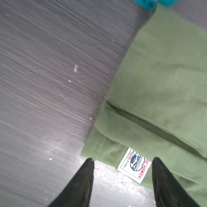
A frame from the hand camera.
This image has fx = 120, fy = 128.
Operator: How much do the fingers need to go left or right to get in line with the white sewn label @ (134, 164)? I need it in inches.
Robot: Right 0.8 inches.
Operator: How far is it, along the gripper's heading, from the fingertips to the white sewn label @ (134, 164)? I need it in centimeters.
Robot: 4.4 centimeters.
